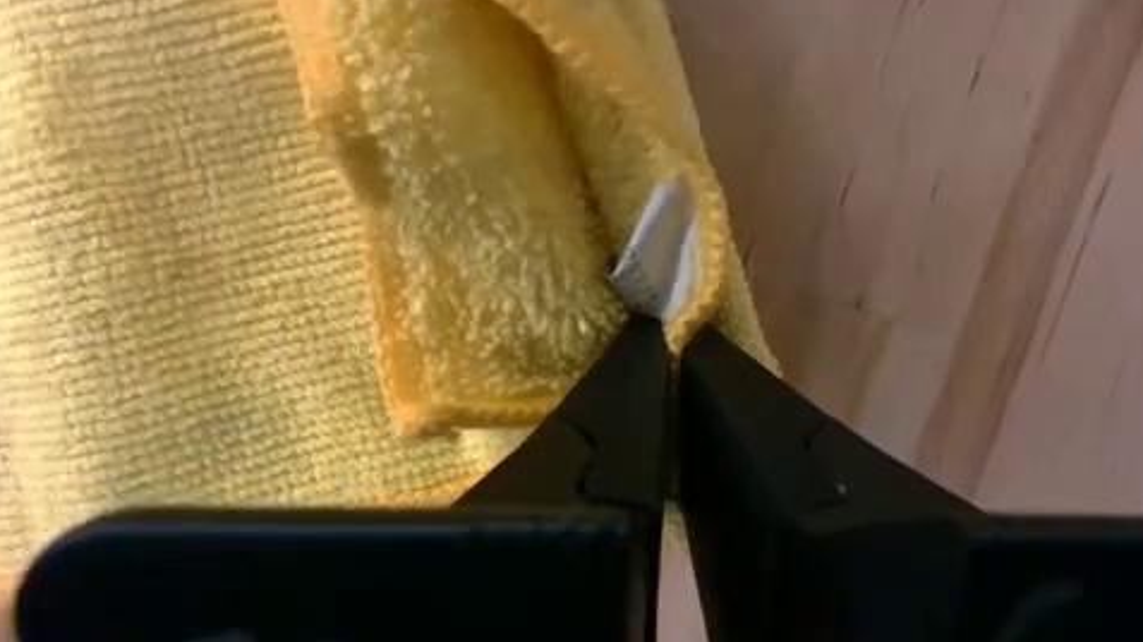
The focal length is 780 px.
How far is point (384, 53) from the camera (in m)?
0.091
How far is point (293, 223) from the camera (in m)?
0.100
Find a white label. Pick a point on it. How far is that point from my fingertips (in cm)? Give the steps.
Where the fingertips would meet: at (682, 358), depth ~ 11.0 cm
White label: at (657, 247), depth ~ 9.5 cm
Forward = object depth - fingertip depth = 9.5 - 11.0 = -1.5 cm
Right of the fingertips ~ -0.4 cm
Down from the fingertips ~ -1.6 cm
Straight-line distance = sqrt(forward**2 + right**2 + down**2) = sqrt((-1.5)**2 + (-0.4)**2 + (-1.6)**2) = 2.2 cm
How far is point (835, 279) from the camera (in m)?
0.102
